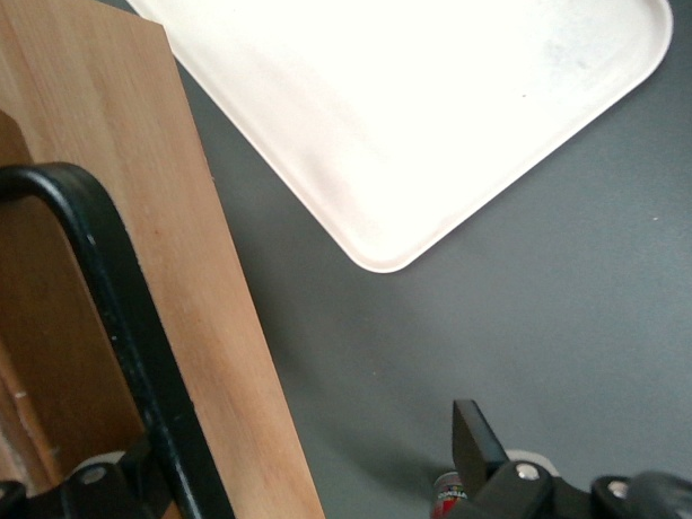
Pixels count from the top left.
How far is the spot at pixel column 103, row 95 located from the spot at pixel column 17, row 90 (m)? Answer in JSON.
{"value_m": 0.034}

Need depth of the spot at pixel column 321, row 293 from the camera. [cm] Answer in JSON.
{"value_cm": 40.1}

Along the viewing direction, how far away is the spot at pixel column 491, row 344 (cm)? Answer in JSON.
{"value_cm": 36.7}

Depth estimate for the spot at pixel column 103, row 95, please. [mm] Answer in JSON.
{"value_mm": 160}

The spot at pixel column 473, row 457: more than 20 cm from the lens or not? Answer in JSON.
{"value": false}

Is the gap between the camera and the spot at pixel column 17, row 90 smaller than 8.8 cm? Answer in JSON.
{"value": false}

